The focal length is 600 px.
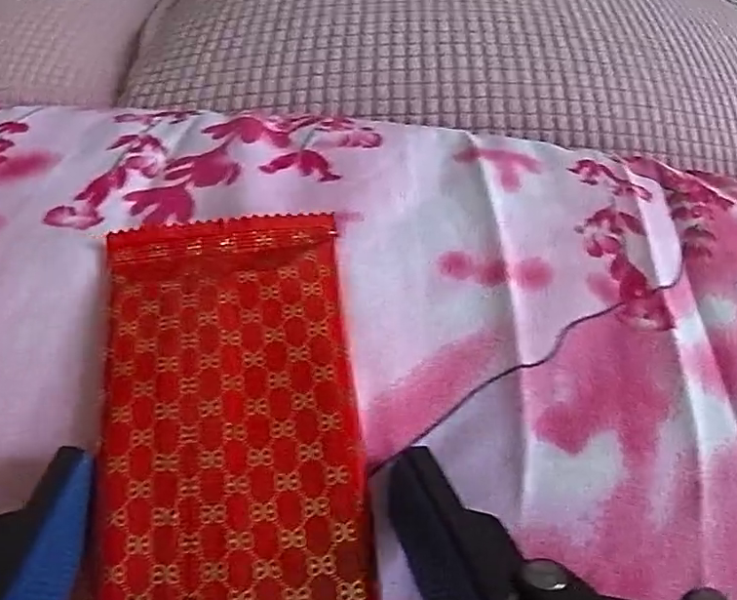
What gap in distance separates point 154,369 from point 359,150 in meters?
0.102

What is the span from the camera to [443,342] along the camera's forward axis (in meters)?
0.143

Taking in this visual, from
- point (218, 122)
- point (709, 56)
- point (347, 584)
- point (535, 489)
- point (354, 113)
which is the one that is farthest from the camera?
point (709, 56)

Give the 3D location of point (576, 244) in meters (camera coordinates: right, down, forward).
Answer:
(0.063, -0.016, 0.172)

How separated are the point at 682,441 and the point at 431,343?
6.9 centimetres

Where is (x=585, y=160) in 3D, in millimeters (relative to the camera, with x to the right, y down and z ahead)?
(81, -49, 205)

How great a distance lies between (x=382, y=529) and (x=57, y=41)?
30.2 centimetres

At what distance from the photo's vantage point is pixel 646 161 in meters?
0.214

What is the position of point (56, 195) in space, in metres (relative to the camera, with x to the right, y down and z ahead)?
(-0.094, -0.032, 0.162)

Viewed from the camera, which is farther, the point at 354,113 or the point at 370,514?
the point at 354,113

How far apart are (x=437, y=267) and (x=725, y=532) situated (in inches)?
4.01

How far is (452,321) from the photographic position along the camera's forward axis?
147mm

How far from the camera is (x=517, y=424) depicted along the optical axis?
0.131 meters

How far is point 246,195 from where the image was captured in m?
0.167

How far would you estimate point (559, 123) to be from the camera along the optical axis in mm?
225

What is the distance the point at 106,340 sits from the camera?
5.00 inches

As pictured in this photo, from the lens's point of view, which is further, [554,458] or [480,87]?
[480,87]

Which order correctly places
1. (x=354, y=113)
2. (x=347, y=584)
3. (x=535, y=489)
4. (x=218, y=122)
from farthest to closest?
(x=354, y=113)
(x=218, y=122)
(x=535, y=489)
(x=347, y=584)

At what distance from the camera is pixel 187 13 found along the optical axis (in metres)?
0.290

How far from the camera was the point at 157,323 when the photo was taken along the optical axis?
0.129 meters

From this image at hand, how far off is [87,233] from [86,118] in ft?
0.233

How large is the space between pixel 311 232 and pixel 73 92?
0.196 metres

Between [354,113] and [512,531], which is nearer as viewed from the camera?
[512,531]
